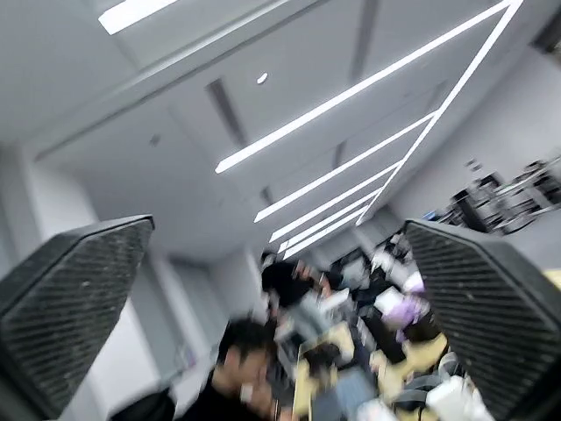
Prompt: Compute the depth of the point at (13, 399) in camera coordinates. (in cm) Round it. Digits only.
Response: 5

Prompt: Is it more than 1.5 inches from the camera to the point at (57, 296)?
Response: yes

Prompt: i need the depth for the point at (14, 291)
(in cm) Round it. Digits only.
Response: 5

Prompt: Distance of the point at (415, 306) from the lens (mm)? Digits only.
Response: 1090

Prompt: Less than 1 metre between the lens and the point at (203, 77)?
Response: no

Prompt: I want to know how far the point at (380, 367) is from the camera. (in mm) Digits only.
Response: 1025

